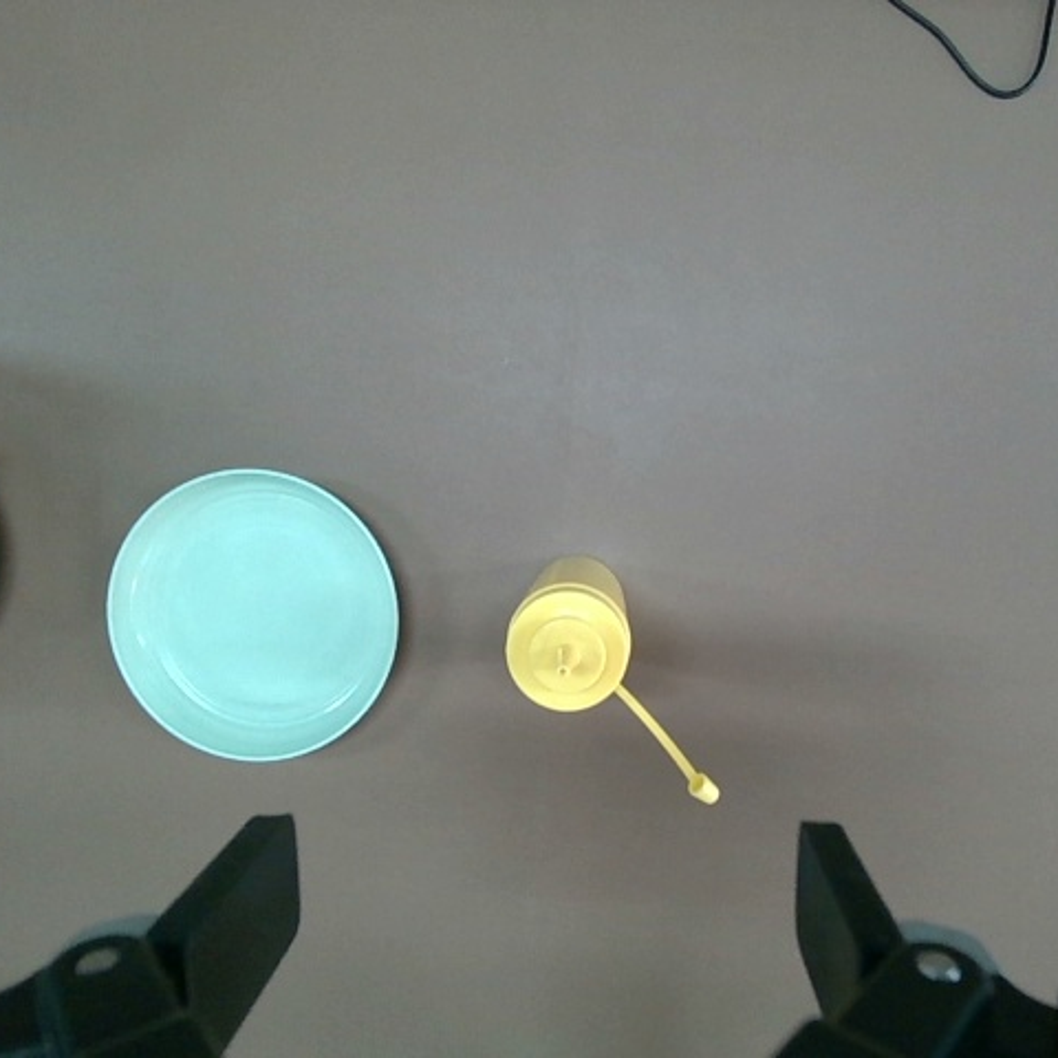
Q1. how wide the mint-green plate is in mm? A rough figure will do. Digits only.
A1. 196

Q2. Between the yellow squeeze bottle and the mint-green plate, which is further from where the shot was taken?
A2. mint-green plate

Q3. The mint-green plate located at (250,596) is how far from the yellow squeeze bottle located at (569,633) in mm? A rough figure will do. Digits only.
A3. 284

